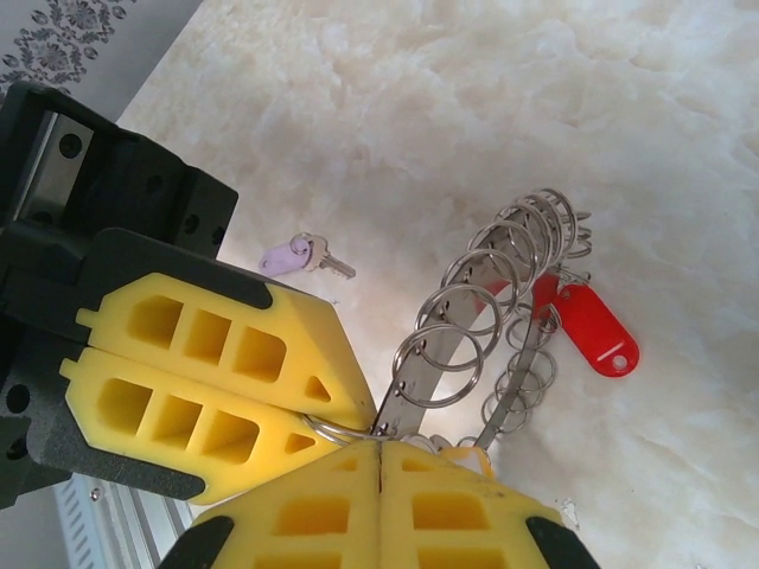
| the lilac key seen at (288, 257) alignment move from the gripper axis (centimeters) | 6.6 left, 5.5 down |
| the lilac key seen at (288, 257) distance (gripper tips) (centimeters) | 26.2 |
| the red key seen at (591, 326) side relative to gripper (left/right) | right |
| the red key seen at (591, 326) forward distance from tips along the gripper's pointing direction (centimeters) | 11.8 |
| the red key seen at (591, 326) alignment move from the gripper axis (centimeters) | 9.8 right, 3.7 down |
